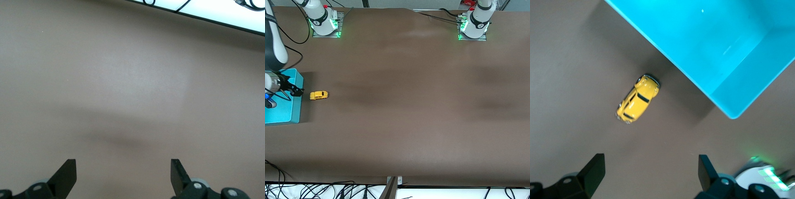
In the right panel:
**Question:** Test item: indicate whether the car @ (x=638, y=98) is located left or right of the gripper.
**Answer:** left

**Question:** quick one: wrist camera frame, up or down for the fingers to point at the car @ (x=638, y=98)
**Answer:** up

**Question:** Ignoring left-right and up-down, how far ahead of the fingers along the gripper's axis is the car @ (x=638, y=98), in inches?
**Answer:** 6.6

